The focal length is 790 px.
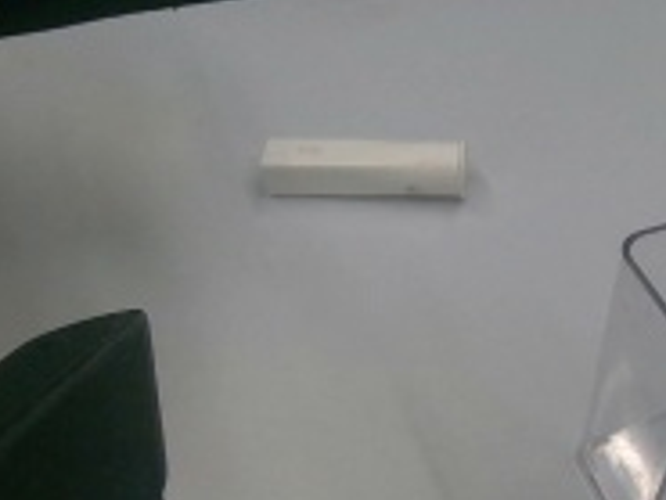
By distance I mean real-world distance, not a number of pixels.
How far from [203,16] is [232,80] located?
0.07 meters

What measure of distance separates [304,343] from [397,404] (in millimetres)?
46

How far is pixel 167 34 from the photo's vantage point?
0.46 metres

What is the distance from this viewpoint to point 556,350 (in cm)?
28.8

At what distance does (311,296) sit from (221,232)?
0.06 metres

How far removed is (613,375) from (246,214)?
0.19m

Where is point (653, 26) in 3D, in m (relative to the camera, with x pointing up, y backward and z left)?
(0.130, -0.434, -0.185)

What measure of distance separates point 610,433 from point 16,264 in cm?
25.1

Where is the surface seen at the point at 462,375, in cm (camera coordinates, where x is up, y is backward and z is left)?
(-4.7, -28.5, -4.8)

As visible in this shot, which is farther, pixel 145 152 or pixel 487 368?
pixel 145 152

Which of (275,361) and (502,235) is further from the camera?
(502,235)

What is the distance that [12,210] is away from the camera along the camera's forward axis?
371 millimetres

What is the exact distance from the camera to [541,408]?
27.1cm

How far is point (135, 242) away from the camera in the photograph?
0.35m

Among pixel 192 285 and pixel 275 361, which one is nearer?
pixel 275 361

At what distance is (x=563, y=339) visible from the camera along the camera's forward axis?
11.46 inches

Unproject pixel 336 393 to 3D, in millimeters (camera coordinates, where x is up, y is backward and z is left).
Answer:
(-52, -286, -2)

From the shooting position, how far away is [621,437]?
0.707 ft

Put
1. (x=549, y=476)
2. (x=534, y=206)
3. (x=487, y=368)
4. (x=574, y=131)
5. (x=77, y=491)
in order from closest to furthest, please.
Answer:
(x=77, y=491) < (x=549, y=476) < (x=487, y=368) < (x=534, y=206) < (x=574, y=131)

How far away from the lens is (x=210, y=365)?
0.30 meters

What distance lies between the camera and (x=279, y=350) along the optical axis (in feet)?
0.99

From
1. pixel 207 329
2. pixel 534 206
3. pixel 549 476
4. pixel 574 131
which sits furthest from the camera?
pixel 574 131

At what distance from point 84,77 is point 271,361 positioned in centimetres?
21.8
